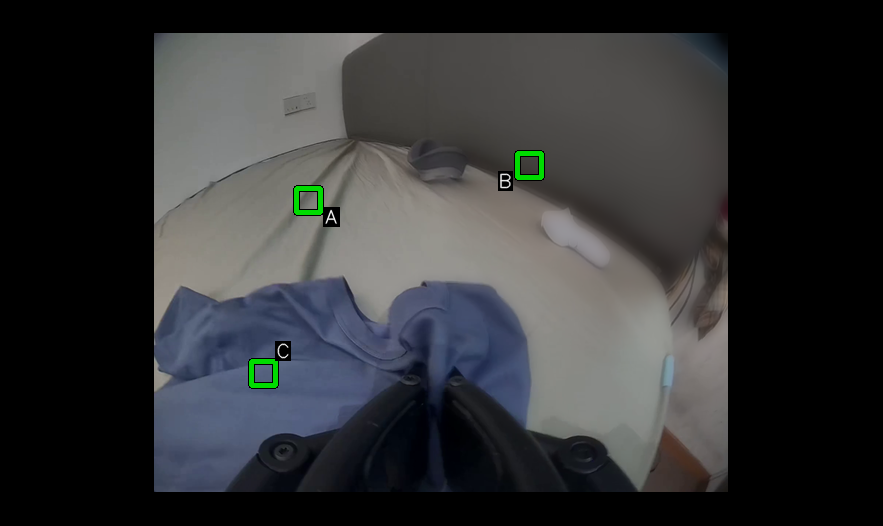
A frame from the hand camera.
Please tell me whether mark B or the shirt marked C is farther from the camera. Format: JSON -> {"result": "mark B"}
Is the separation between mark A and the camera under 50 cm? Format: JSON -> {"result": true}
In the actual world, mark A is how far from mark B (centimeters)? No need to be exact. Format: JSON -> {"result_cm": 47}
